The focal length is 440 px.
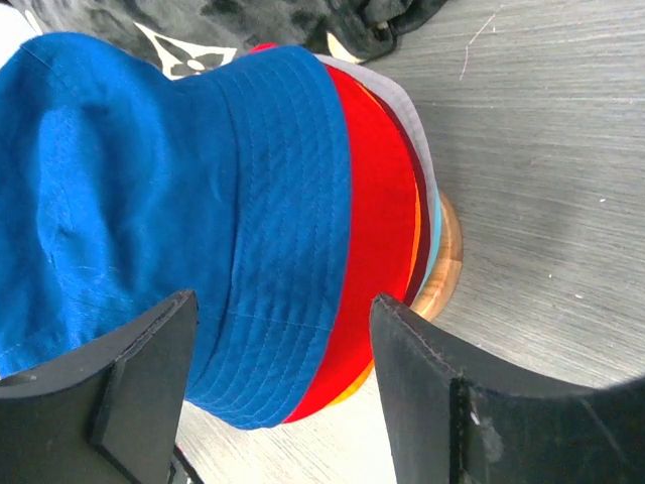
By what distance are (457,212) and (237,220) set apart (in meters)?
0.233

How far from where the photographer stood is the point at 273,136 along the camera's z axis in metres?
0.185

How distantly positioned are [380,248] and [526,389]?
13.9 cm

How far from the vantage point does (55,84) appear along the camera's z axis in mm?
181

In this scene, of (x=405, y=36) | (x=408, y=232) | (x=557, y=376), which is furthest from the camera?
(x=405, y=36)

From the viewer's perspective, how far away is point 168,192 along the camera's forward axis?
0.166m

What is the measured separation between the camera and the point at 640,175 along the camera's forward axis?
28.4 centimetres

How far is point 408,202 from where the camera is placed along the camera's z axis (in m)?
0.215

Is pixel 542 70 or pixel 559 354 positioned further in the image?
pixel 542 70

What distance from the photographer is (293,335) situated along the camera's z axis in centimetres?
18.3

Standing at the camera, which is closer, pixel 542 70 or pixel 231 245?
pixel 231 245

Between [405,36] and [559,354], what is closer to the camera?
[559,354]

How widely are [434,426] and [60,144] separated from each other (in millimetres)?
171

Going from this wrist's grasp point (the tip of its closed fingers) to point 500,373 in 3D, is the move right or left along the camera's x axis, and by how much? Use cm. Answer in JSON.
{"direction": "right", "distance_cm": 4.6}

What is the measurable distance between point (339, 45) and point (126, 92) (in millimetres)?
299

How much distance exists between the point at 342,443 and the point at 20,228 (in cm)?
33.0

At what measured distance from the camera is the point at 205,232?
17.3cm

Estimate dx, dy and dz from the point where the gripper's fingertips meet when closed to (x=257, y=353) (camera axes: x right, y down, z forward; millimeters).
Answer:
(-13, 27, 33)

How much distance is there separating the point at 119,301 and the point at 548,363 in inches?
10.79

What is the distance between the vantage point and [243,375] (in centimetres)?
18.5

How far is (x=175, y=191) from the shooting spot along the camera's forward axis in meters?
0.167

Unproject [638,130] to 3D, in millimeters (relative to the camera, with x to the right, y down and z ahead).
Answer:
(198, -70, 289)

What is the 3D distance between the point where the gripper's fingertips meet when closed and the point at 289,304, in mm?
33

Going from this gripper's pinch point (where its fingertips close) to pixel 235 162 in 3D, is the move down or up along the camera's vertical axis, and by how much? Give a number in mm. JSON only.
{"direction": "up", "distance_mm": 53}

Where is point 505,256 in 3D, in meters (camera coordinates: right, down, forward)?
(0.134, 0.011, 0.331)

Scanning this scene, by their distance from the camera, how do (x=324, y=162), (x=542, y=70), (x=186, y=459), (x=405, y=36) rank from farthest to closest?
1. (x=186, y=459)
2. (x=405, y=36)
3. (x=542, y=70)
4. (x=324, y=162)

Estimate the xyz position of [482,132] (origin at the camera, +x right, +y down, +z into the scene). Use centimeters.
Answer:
(12.7, -8.7, 35.9)
